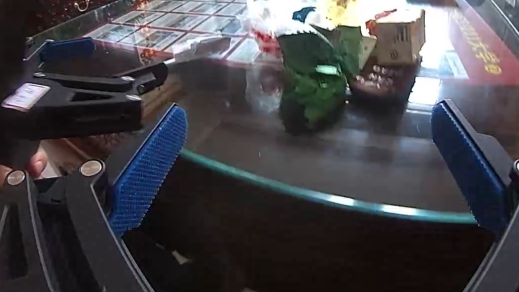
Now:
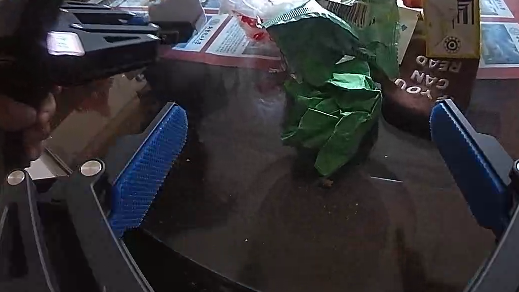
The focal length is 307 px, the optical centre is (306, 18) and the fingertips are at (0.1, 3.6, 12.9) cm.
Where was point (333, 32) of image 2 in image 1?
[318, 44]
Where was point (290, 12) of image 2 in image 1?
[293, 29]
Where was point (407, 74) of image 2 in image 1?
[366, 74]
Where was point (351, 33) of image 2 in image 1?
[330, 46]
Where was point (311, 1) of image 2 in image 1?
[306, 24]
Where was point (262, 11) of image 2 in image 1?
[273, 29]
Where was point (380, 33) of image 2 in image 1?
[348, 48]
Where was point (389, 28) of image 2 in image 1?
[354, 45]
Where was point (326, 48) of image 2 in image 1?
[313, 55]
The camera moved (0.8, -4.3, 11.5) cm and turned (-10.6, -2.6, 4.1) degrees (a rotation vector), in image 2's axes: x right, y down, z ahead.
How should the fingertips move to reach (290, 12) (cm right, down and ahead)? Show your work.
Match in image 1: (293, 29)
Lens distortion: small
With the camera's turn undone = (293, 29) rotated by (10.6, 2.6, -4.1) degrees = (306, -28)
Parallax in y = -28 − 12 = -40 px
Pixels from centre = -28 − 18 = -46 px
Depth = (focal length × move down − pixels from centre × move ahead) / parallax = (307 × (-4.3) − (-46) × 11.5) / (-40) = (-1320.1 − (-529)) / (-40) = -791.1 / (-40) = 19.8 cm
Right of the camera = (x − centre x) × depth / focal length = (290 − 306) × 19.8 / 307 = -1.0 cm
Down from the camera = (y − centre y) × depth / focal length = (12 − 18) × 19.8 / 307 = -0.4 cm
From the fingertips = (right, down, depth) − fingertips = (-1.0, -0.4, 19.8) − (0.1, 3.6, 12.9) = (-1.1, -4.0, 6.9) cm
If I closed now, would that point be between the fingertips? no
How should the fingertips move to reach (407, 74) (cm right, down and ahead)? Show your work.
Match in image 1: (366, 74)
Lens distortion: small
With the camera's turn undone = (366, 74) rotated by (10.6, 2.6, -4.1) degrees = (381, 12)
Parallax in y = 12 − 74 = -62 px
Pixels from centre = 12 − 18 = -6 px
Depth = (focal length × move down − pixels from centre × move ahead) / parallax = (307 × (-4.3) − (-6) × 11.5) / (-62) = (-1320.1 − (-69)) / (-62) = -1251.1 / (-62) = 20.2 cm
Right of the camera ≈ 7.0 cm
Down from the camera ≈ 3.8 cm
From the fingertips = (right, down, depth) − fingertips = (7.0, 3.8, 20.2) − (0.1, 3.6, 12.9) = (6.9, 0.2, 7.3) cm
If I closed now, would that point be between the fingertips? no
